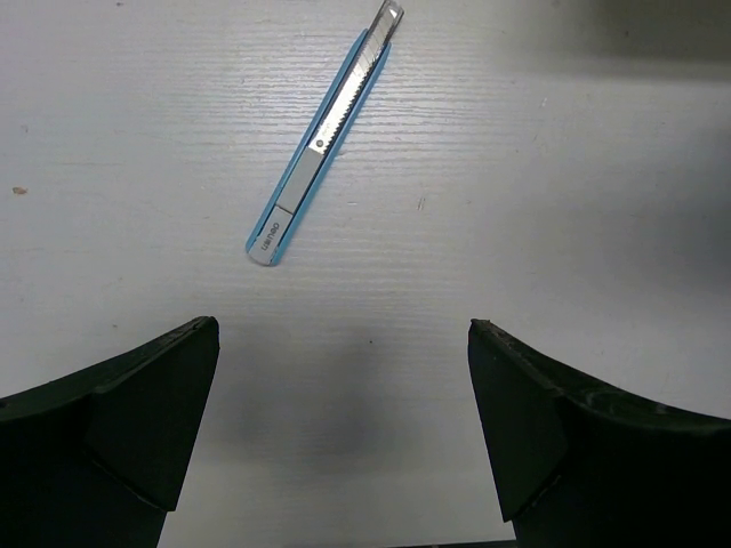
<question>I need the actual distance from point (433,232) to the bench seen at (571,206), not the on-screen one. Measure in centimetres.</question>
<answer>About 7.8 centimetres</answer>
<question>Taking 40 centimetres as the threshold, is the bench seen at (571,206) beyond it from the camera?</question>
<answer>No</answer>
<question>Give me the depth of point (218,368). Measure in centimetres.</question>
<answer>About 23.9 centimetres</answer>
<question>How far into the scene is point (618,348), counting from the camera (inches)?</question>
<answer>About 10.2 inches</answer>
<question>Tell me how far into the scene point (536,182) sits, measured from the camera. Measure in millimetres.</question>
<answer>About 238 millimetres</answer>
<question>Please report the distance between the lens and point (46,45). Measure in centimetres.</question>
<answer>About 20.8 centimetres</answer>
